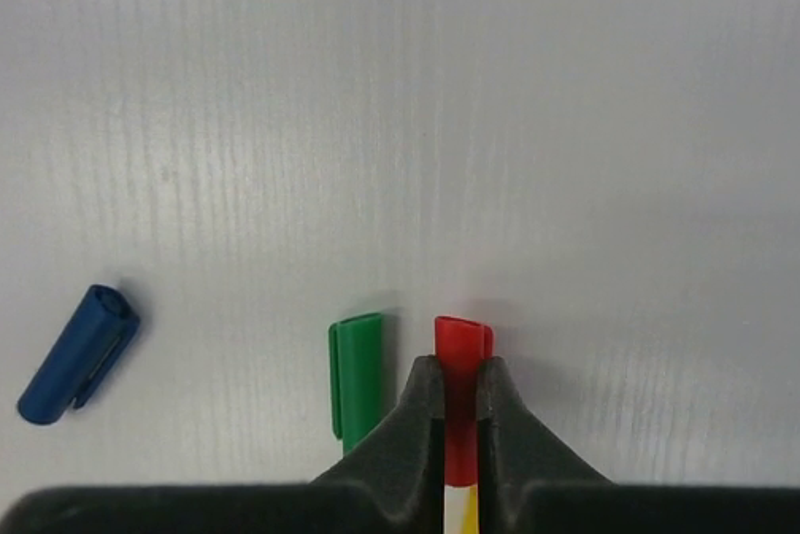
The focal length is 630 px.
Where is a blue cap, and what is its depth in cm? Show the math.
Pixel: (76, 355)
Opposite edges: (41, 424), (123, 294)
Span in pixels = sqrt((123 - 41)^2 + (424 - 294)^2) = 154 px
Physical span: about 4.2 cm
Depth = focal length * physical span / span in pixels = 630 * 4.2 / 154 = 17.2 cm
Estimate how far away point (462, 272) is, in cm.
15.7
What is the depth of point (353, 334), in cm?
15.2
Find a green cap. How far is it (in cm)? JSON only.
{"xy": [357, 377], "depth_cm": 15.5}
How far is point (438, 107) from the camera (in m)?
0.15
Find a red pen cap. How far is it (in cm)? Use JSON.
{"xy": [462, 344], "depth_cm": 13.9}
